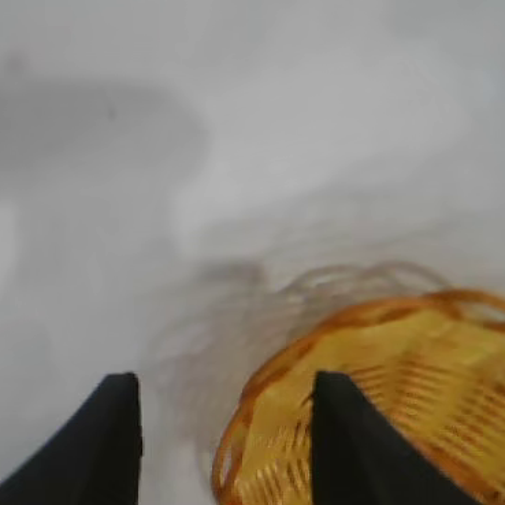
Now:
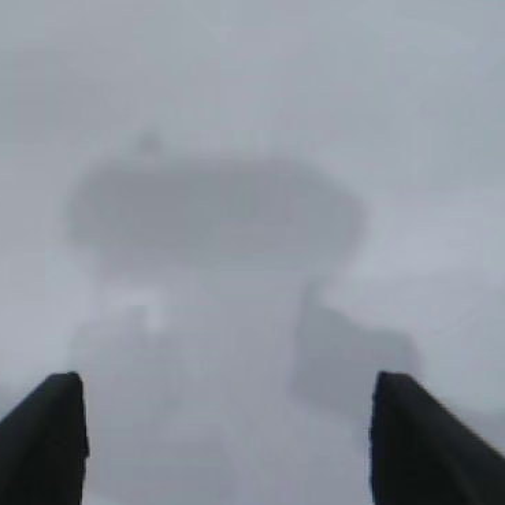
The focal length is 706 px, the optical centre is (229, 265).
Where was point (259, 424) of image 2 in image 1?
out of view
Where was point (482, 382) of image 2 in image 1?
out of view
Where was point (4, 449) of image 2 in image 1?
on the gripper
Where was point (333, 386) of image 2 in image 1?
out of view
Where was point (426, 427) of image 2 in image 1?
on the gripper
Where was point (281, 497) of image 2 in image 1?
out of view
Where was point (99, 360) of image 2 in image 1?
out of view
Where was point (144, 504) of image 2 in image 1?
out of view
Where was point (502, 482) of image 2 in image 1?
on the gripper
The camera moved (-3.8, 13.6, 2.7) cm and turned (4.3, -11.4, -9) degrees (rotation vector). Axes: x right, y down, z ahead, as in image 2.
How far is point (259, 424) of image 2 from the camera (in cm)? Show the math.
Same point in image 1: out of view, so can't triangulate
Depth by eye ~ 21.3 cm
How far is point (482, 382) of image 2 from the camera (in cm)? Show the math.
Same point in image 1: out of view, so can't triangulate
Depth by eye ~ 20.3 cm
